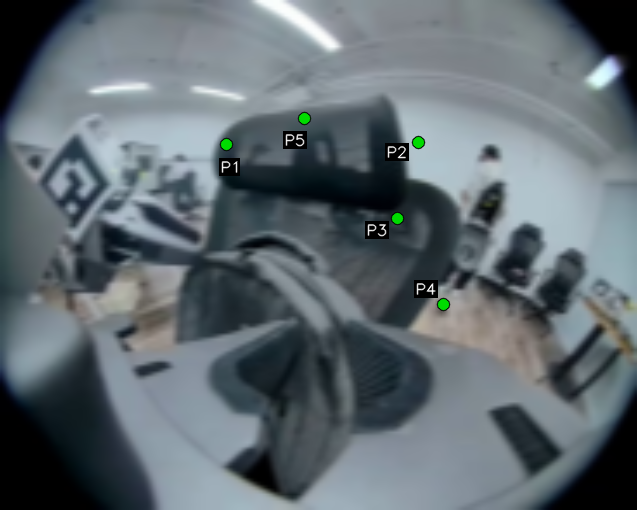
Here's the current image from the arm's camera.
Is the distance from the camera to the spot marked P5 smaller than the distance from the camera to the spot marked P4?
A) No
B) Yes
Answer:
B)
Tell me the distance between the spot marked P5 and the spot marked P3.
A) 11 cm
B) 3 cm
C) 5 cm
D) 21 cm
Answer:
D)
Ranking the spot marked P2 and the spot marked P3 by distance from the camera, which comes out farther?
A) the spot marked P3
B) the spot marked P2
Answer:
B)
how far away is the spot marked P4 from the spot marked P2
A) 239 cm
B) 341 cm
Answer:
A)
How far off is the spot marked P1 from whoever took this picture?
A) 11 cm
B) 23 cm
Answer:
B)
